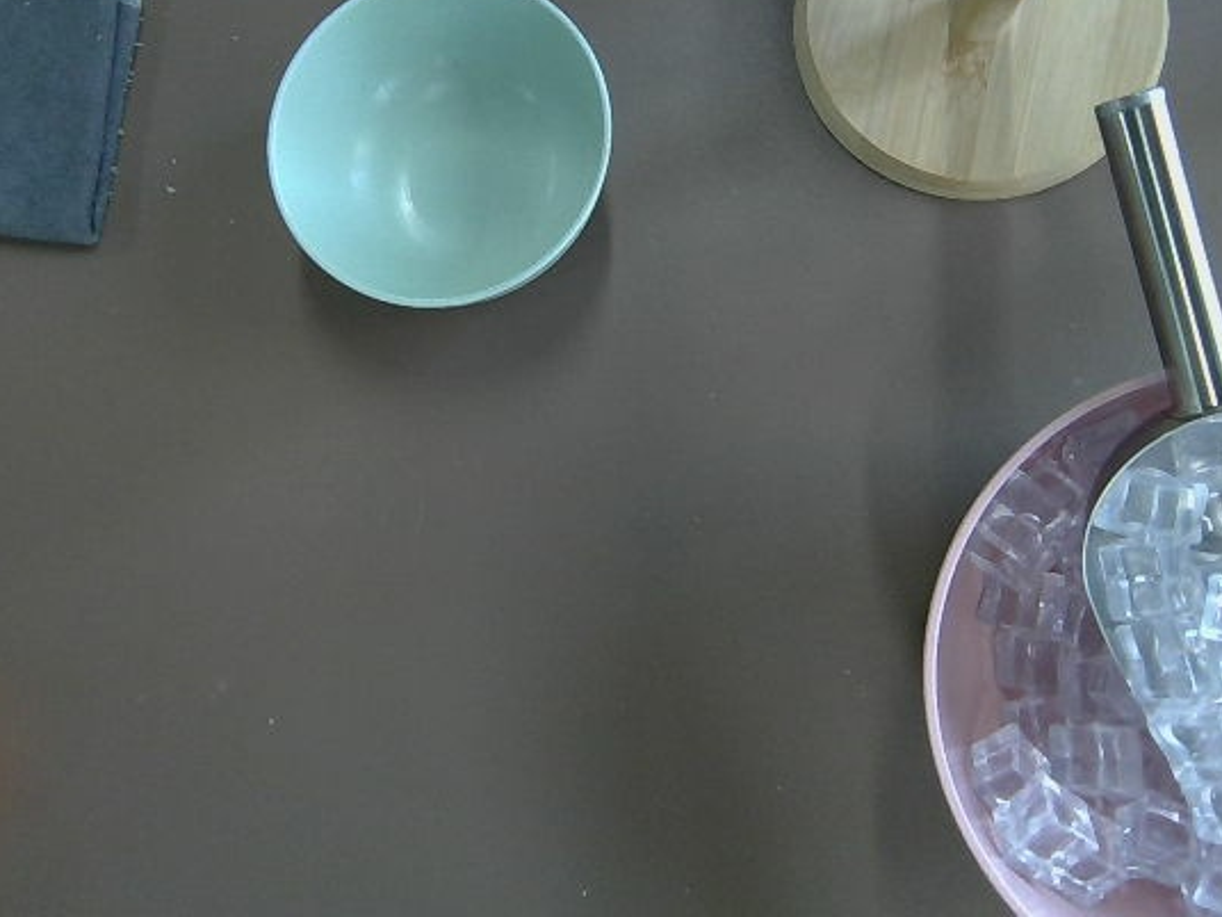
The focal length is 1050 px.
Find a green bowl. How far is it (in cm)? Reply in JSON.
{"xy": [443, 119], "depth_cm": 45.0}
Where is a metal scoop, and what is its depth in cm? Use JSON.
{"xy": [1218, 432], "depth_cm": 32.1}
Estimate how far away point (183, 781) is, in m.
0.44
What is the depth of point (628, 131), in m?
0.45
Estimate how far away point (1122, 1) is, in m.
0.43
